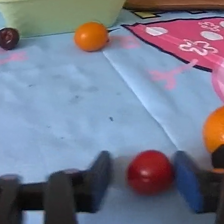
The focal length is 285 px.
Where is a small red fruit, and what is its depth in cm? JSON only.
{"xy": [150, 172], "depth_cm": 14.3}
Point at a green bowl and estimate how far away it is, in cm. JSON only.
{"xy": [63, 9], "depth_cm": 29.3}
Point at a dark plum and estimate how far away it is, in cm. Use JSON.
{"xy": [7, 38], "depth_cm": 26.3}
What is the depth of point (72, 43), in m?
0.297
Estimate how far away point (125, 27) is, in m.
0.345
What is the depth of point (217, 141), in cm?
17.0
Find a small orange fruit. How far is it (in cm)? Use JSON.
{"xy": [91, 36], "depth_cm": 27.3}
